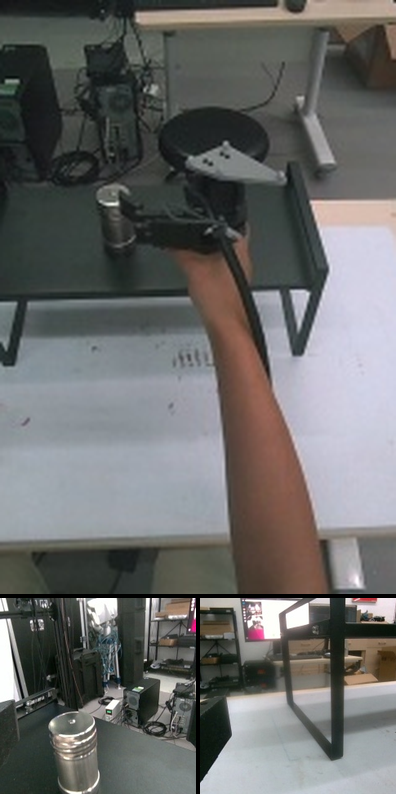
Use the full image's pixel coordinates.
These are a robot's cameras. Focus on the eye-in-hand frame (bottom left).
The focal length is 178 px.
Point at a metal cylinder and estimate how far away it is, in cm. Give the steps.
Pixel: (74, 755)
Edges: (54, 754), (96, 751)
Size in pixels = sqrt((96 - 54)**2 + (754 - 751)**2) = 42 px
Real size ~ 3.6 cm
Depth = focal length * real size / size in pixels = 178 * 3.6 / 42 = 15.3 cm
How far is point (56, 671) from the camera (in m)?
2.09
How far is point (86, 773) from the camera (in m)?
0.15
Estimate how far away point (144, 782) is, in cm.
18.2
